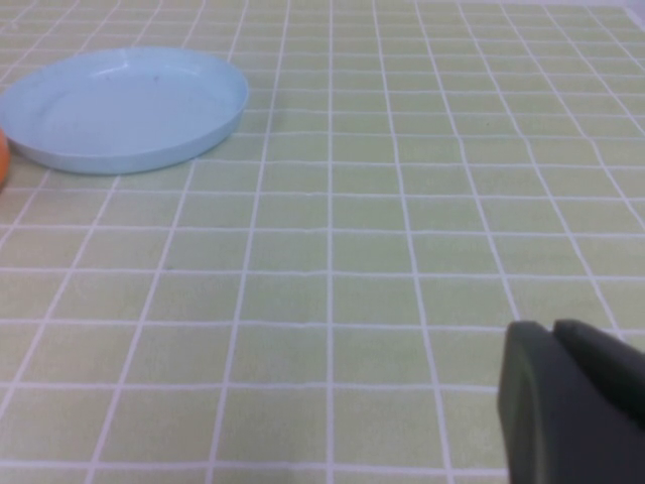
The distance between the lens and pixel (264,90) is forty-nine centimetres.
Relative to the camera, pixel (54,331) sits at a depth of twenty-nine centimetres.
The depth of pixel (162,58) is fifty-one centimetres.
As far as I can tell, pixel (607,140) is forty-five centimetres from the camera.
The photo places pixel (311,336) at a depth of twenty-nine centimetres.
